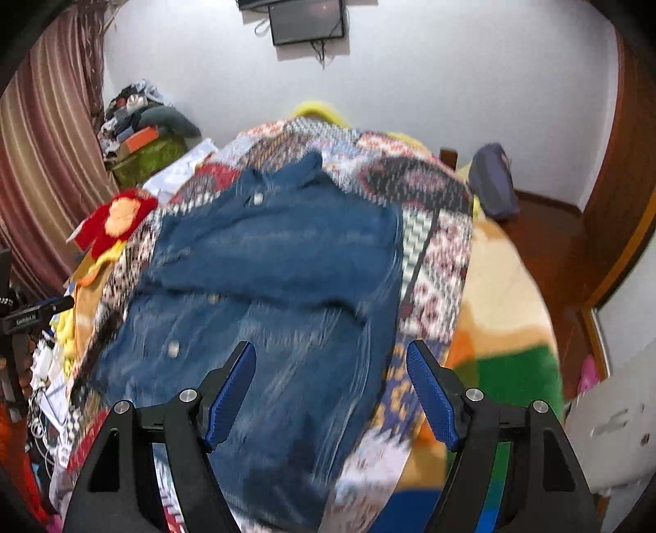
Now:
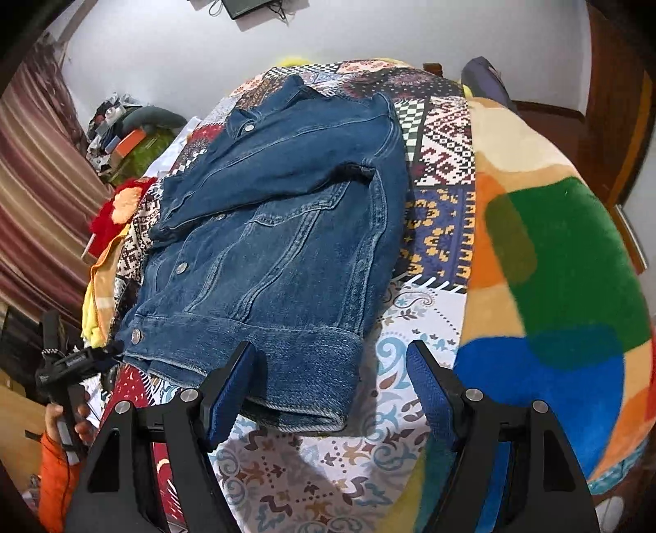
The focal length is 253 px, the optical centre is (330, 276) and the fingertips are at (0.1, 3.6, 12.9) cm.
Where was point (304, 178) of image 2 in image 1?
[300, 294]
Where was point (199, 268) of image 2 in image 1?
[192, 364]
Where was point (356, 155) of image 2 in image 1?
[354, 290]
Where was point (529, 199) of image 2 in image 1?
[494, 369]
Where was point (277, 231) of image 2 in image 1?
[270, 355]
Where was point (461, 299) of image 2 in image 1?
[404, 458]
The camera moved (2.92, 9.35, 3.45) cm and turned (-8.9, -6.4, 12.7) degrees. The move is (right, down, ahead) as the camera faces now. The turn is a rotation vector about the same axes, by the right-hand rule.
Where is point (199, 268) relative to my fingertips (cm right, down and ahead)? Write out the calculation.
In image 1: (192, 364)
Lens distortion: too large to triangulate
Depth ~ 23.2 cm
Right of the camera ~ -13.3 cm
Down from the camera ~ -0.8 cm
Offset = (right, down, depth) - fingertips = (-13.3, -0.8, 23.2) - (0.1, 3.6, 12.9) = (-13.4, -4.4, 10.3) cm
Would closing now pinch that exact spot? no
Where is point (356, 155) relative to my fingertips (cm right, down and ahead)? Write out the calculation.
In image 1: (354, 290)
Lens distortion: too large to triangulate
Depth ~ 25.4 cm
Right of the camera ~ 2.8 cm
Down from the camera ~ -13.3 cm
Offset = (right, down, depth) - fingertips = (2.8, -13.3, 25.4) - (0.1, 3.6, 12.9) = (2.7, -16.9, 12.5) cm
Would closing now pinch that exact spot? no
